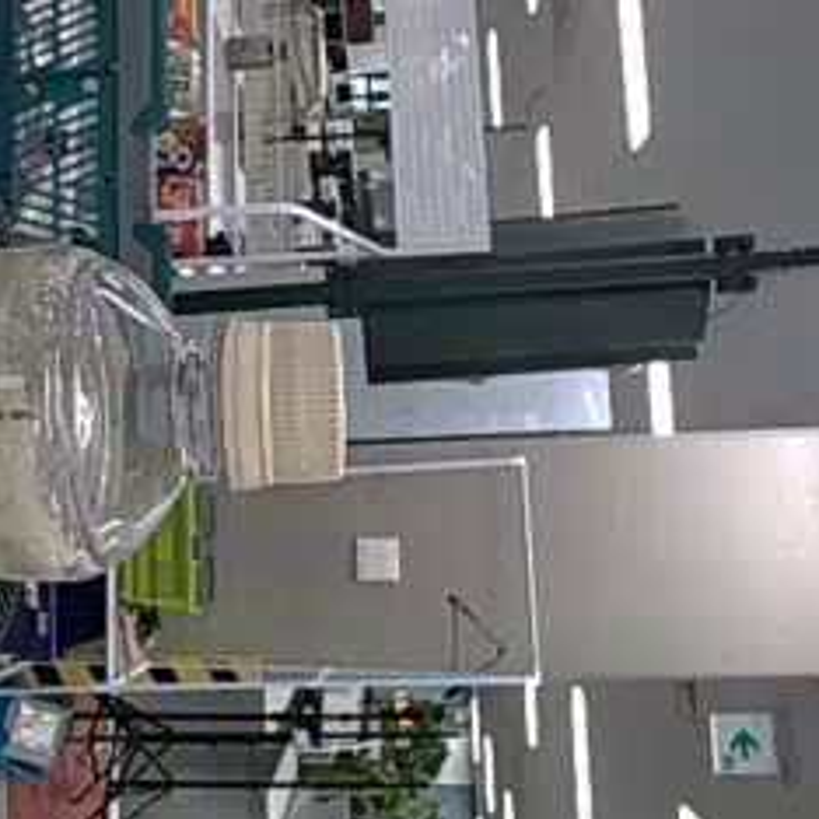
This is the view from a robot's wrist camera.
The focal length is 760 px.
**Question:** How about the green exit sign near <747, 743>, does it exceed 60 cm across? Answer yes or no.
**Answer:** no

